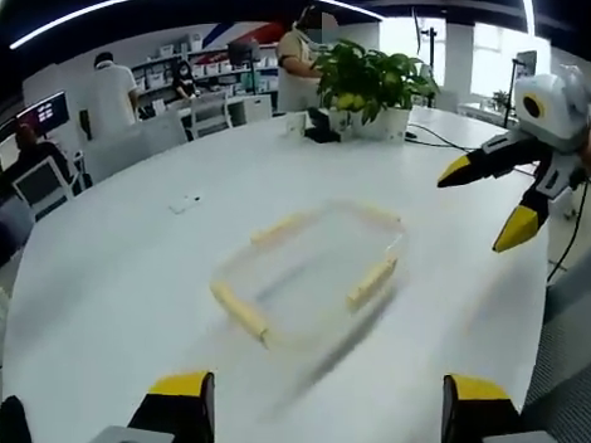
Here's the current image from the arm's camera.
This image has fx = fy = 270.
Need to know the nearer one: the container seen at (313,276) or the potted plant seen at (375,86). the container
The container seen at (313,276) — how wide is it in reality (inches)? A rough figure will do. ~5 inches
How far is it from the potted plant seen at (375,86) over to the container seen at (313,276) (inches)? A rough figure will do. ~25 inches
